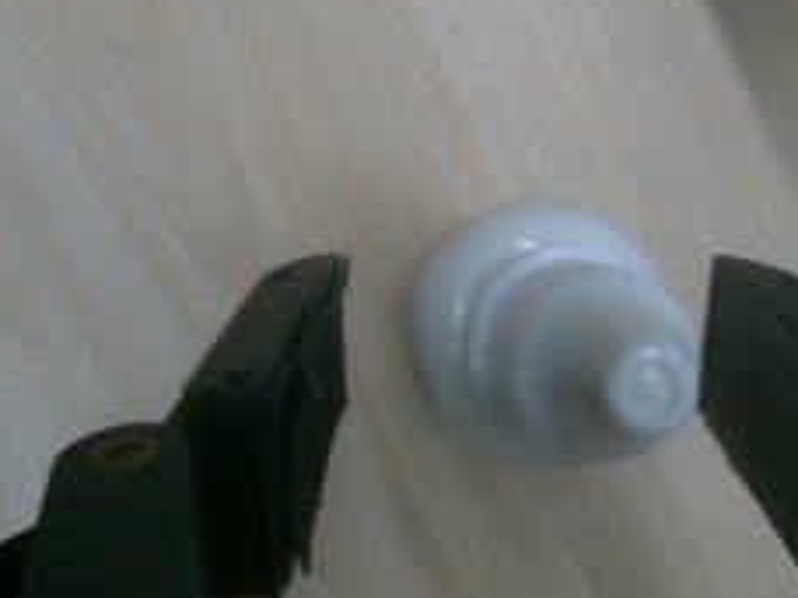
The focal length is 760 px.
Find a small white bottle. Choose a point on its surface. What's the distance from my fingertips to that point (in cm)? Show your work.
Where the fingertips would meet: at (513, 302), depth ~ 11.2 cm
Small white bottle: at (561, 365), depth ~ 11.3 cm
Forward = object depth - fingertip depth = 11.3 - 11.2 = 0.1 cm
Right of the fingertips ~ 0.7 cm
Down from the fingertips ~ 0.9 cm
Distance = sqrt(forward**2 + right**2 + down**2) = sqrt(0.1**2 + 0.7**2 + 0.9**2) = 1.1 cm
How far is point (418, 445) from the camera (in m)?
0.135
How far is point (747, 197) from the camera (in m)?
0.138
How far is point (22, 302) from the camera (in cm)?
13.0
